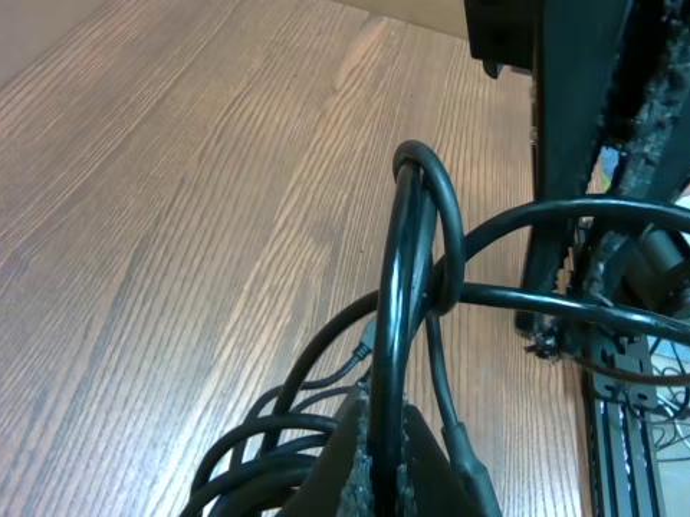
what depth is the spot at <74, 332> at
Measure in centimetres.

Roughly 44.6 cm from the viewpoint.

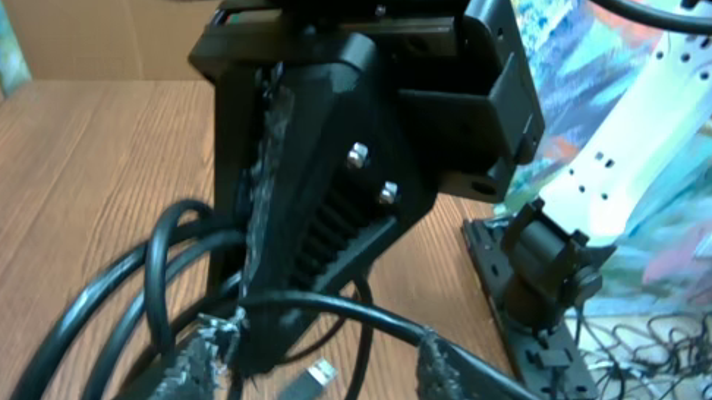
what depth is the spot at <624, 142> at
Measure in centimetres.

Roughly 38.8 cm from the viewpoint.

